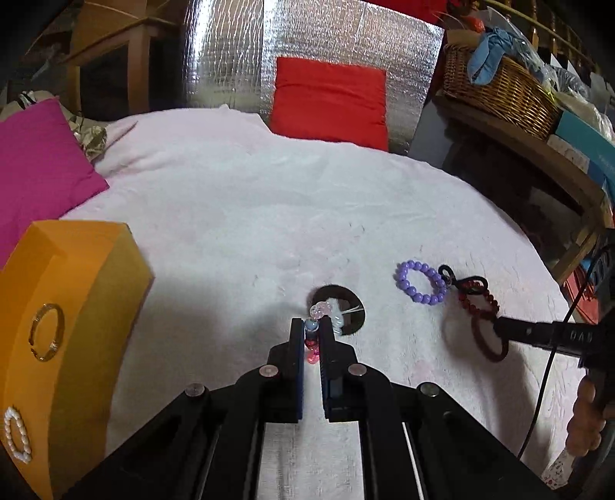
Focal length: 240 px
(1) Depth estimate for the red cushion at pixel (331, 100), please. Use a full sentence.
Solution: From the viewpoint of this photo, the red cushion at pixel (331, 100) is 62.7 centimetres away.
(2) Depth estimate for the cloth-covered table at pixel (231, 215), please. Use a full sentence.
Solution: From the viewpoint of this photo, the cloth-covered table at pixel (231, 215) is 26.9 centimetres away.
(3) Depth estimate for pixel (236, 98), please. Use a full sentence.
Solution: From the viewpoint of this photo, pixel (236, 98) is 72.9 centimetres away.
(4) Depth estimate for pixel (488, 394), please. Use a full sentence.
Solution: From the viewpoint of this photo, pixel (488, 394) is 14.3 centimetres away.
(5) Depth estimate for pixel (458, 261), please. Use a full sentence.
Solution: From the viewpoint of this photo, pixel (458, 261) is 26.9 centimetres away.
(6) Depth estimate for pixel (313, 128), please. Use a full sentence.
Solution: From the viewpoint of this photo, pixel (313, 128) is 62.5 centimetres away.
